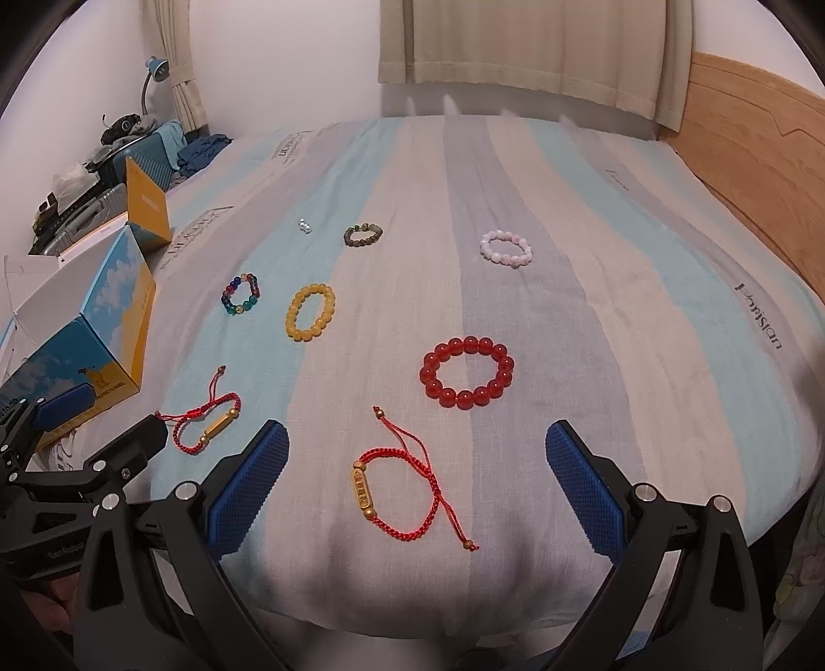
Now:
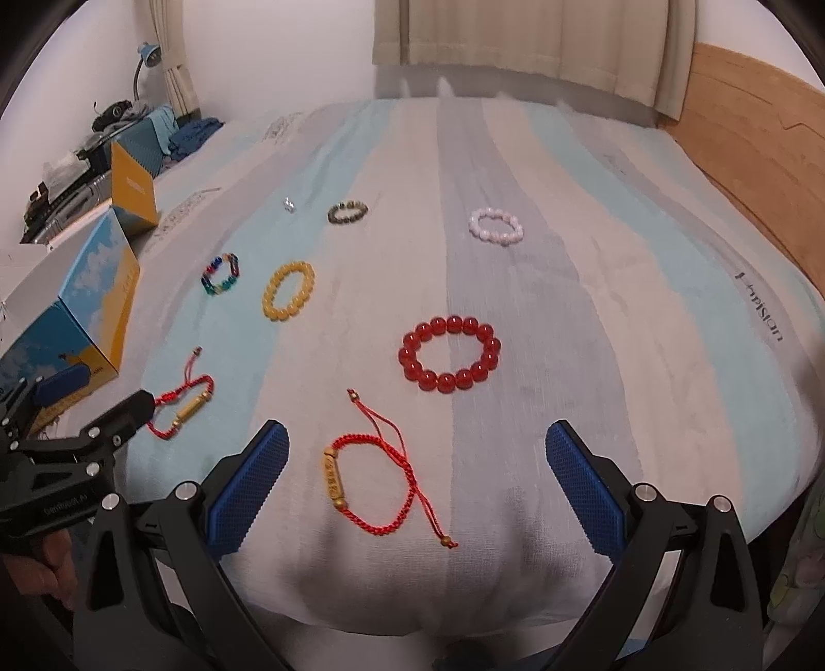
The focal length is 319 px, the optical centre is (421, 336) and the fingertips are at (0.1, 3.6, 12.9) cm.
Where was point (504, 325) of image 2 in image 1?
[516, 344]
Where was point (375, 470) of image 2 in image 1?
[402, 481]
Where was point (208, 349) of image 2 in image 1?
[232, 367]
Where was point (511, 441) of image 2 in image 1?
[525, 450]
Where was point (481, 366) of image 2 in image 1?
[496, 383]
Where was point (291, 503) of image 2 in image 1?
[322, 513]
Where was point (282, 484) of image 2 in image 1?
[312, 494]
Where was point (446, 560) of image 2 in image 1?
[468, 562]
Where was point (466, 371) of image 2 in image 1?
[483, 388]
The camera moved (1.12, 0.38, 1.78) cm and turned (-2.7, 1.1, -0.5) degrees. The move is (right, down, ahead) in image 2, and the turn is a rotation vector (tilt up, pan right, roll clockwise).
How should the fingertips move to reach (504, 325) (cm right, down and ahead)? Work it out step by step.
Same point in image 1: (516, 344)
Lens distortion: small
With the camera's turn undone = (516, 344) rotated by (2.7, -1.1, 0.5) degrees = (509, 330)
Shift in x = 509 − 504 = 5 px, too small to triangulate
Depth by eye ≈ 26.5 cm
Right of the camera = (x − centre x) × depth / focal length = (504 − 421) × 26.5 / 319 = 6.9 cm
Down from the camera = (y − centre y) × depth / focal length = (325 − 336) × 26.5 / 319 = -0.9 cm
Offset = (right, down, depth) − fingertips = (6.9, -0.9, 26.5) − (0.1, 3.6, 12.9) = (6.8, -4.5, 13.6) cm
Would closing now pinch that exact spot? no
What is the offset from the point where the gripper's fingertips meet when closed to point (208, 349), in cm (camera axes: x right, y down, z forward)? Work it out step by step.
Same point in image 1: (232, 367)
Lens distortion: too large to triangulate
Depth by eye ≈ 24.8 cm
Right of the camera ≈ -19.8 cm
Down from the camera ≈ 1.2 cm
Offset = (right, down, depth) − fingertips = (-19.8, 1.2, 24.8) − (0.1, 3.6, 12.9) = (-19.9, -2.4, 11.9) cm
Would closing now pinch that exact spot? no
